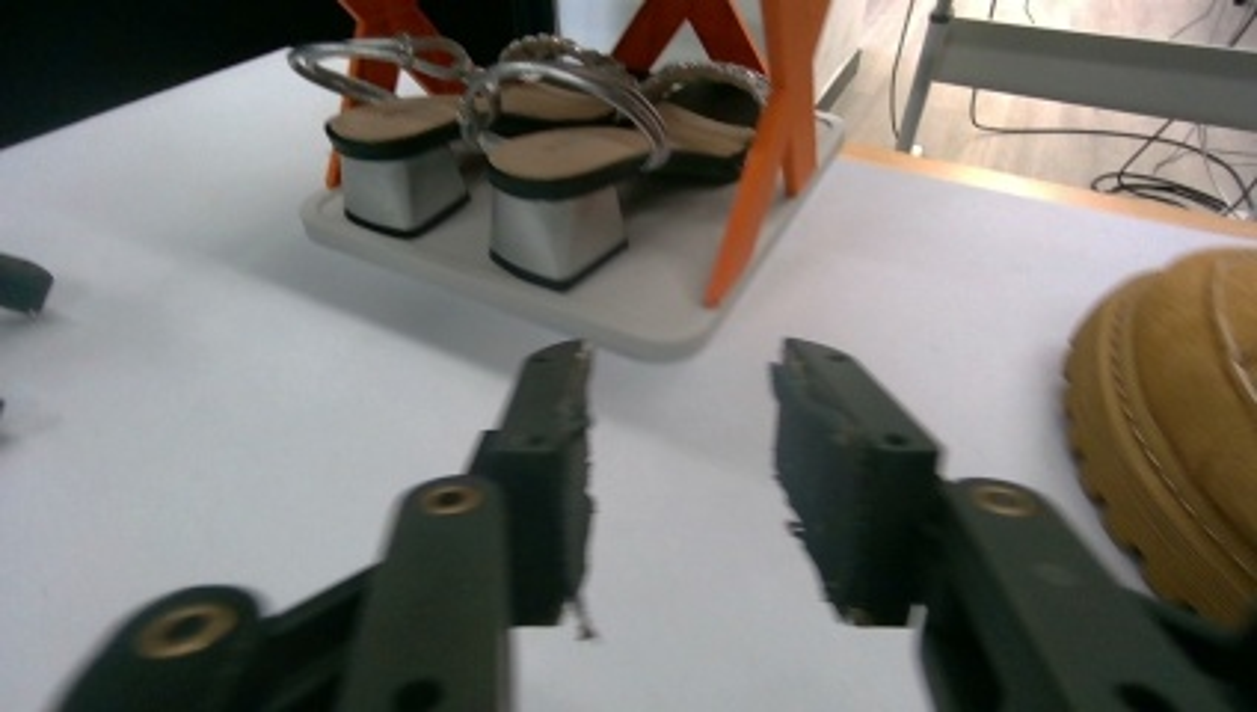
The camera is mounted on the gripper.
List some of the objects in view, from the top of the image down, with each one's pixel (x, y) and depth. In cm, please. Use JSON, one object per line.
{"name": "gray metal frame", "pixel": [1216, 87], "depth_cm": 130.6}
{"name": "silver heeled sandal", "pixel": [710, 111], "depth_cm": 40.5}
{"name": "silver heeled sandal", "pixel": [401, 176], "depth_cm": 31.1}
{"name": "black cable", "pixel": [1110, 182], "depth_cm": 164.3}
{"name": "silver heeled sandal", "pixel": [555, 200], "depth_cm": 26.5}
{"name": "tan shoe", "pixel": [1163, 372], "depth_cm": 19.4}

